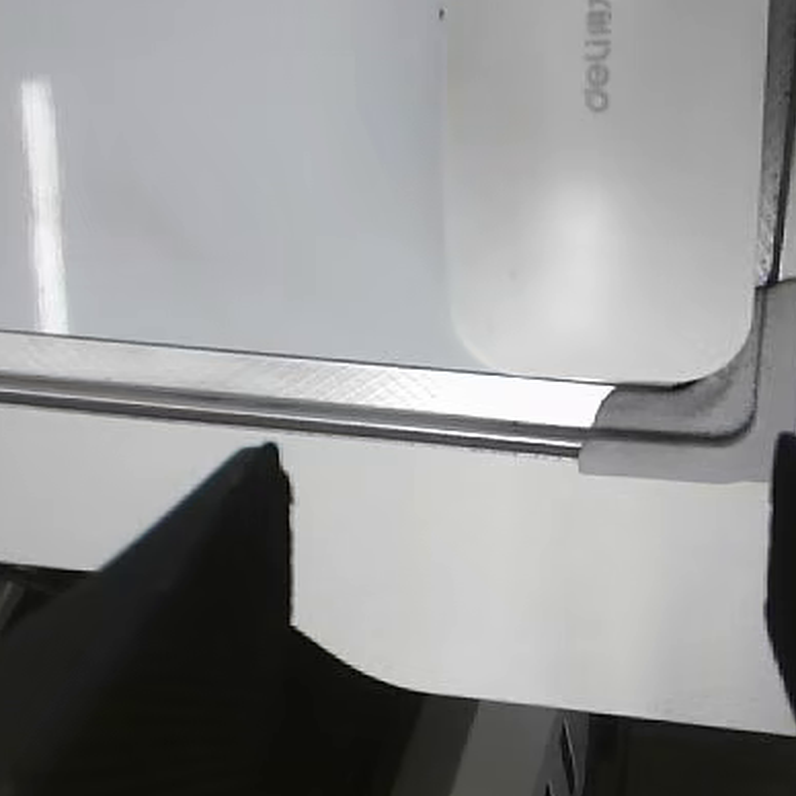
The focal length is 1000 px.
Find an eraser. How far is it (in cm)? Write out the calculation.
Position in the image: (602, 150)
Edge pixels: (446, 111), (760, 111)
Size in the image = 760 − 446 = 314 px
Real size ≈ 5.9 cm
Depth = focal length × real size ÷ size in the image = 1000 × 5.9 ÷ 314 = 18.8 cm
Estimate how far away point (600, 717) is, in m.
0.27
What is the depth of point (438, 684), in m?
0.27
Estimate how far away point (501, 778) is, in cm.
27.2
